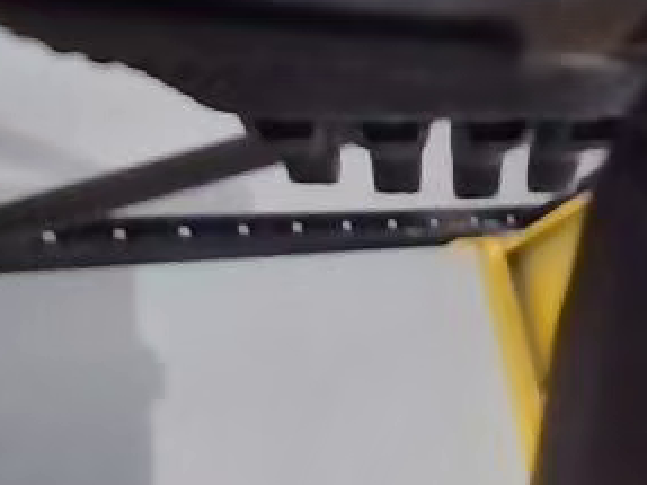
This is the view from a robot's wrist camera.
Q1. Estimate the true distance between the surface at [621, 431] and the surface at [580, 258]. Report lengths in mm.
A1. about 17 mm

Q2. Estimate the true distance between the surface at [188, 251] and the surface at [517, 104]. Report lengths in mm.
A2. about 673 mm

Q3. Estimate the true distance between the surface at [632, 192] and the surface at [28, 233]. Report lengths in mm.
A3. about 632 mm

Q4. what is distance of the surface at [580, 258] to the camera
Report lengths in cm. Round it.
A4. about 6 cm

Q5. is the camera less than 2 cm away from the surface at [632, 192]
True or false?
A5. false

